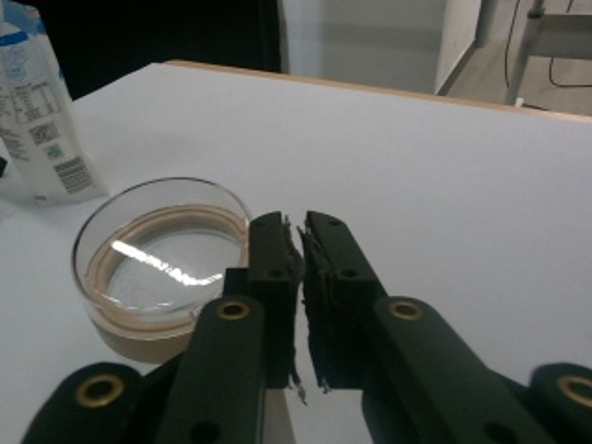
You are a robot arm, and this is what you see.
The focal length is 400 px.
checking depth order, pixel (567,104) or pixel (208,69) nearer the camera?

Pixel (208,69).

Is it the case that pixel (89,243) lies farther from the camera than pixel (21,143)?

No.

What depth does the camera see pixel (2,317) at? Report lengths in centimeters.

Approx. 27.1cm.

